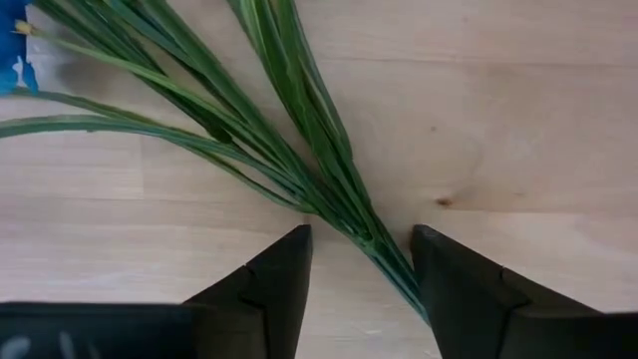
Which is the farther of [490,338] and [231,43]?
[231,43]

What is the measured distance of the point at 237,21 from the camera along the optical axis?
0.326ft

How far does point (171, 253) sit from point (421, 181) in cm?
8.8

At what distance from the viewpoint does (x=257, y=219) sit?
10.9 centimetres

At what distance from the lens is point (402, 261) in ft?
0.353

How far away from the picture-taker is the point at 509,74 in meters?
0.101

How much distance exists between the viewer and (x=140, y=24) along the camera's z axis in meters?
0.093

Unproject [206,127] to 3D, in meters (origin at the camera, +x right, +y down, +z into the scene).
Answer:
(-0.036, -0.017, 0.101)

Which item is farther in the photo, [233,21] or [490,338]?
[233,21]

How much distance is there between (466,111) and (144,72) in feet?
0.327

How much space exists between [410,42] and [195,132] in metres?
0.074

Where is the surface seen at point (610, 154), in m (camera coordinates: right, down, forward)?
(0.093, -0.009, 0.103)

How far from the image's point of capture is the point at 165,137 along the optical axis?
0.103m

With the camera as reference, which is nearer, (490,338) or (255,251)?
(490,338)

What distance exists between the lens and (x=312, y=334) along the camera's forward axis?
11.4 cm

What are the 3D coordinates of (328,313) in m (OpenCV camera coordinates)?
(0.002, 0.046, 0.112)

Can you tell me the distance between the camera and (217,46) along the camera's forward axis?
101 millimetres

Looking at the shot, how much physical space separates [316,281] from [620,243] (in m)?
0.102

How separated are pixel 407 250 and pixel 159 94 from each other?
0.311ft

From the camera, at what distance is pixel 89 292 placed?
114mm

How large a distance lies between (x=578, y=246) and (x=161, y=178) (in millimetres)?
141
